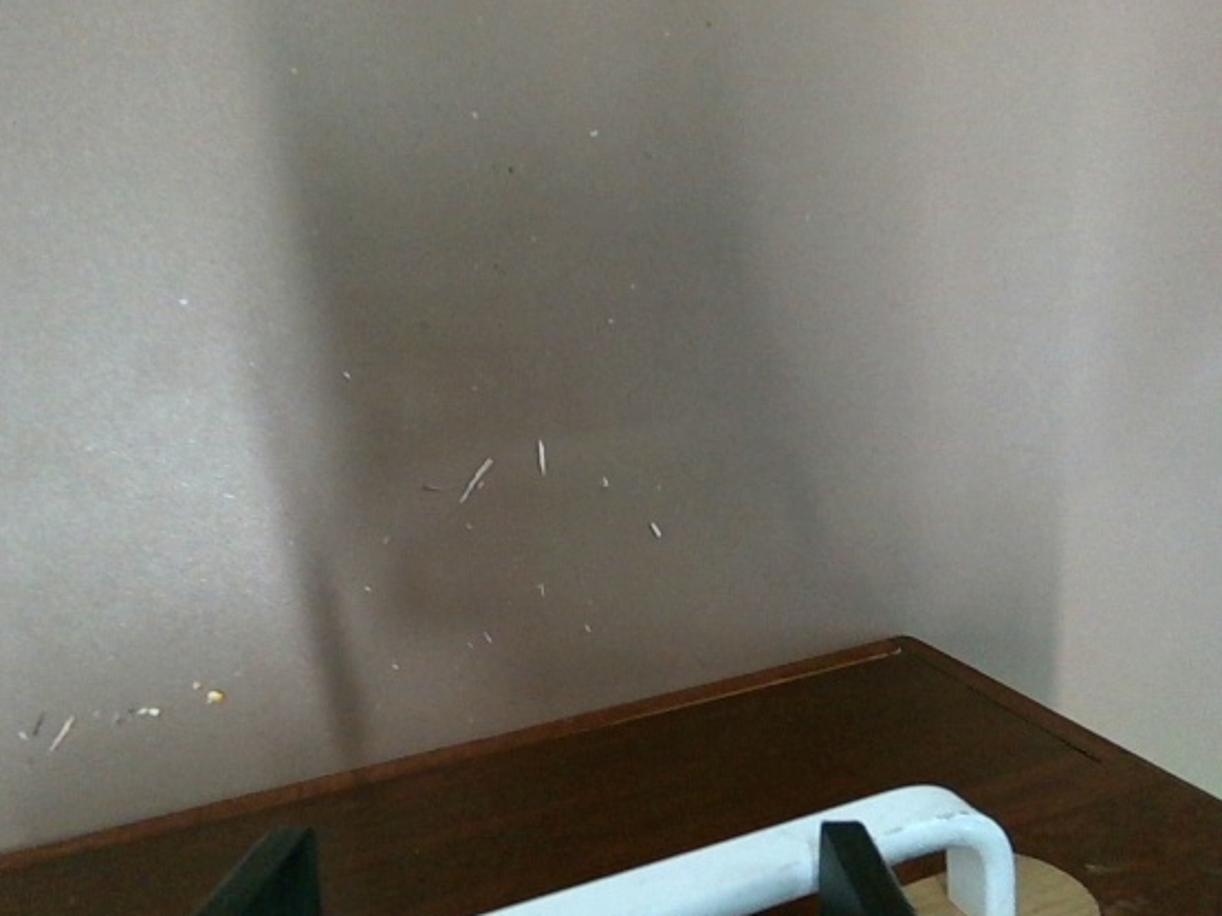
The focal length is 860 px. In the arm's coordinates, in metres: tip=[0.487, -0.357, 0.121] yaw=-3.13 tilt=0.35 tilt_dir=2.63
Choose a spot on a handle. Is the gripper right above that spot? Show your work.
Handle: pixel (637, 912)
Going straight down, the gripper lands at: (569, 858)
Offset right in the picture ≈ 0.008 m
Offset up in the picture ≈ -0.002 m
Picture right, in the arm's axes = (cos(yaw), sin(yaw)) = (cos(-3.13), sin(-3.13)) = (-1.000, -0.012)
Picture up, in the arm's axes = (-sin(yaw), cos(yaw)) = (0.012, -1.000)
Move = offset right × picture right + offset up × picture up = 0.008 × (-1.000, -0.012) + (-0.002) × (0.012, -1.000) = (-0.008, 0.002) m
New position = tip + move = (0.487, -0.357) + (-0.008, 0.002) = (0.479, -0.355) m
Distance to move = √((-0.008)² + 0.002²) = 0.008 m
Lined up (within 0.02 m)? 0.008 < 0.02, so yes
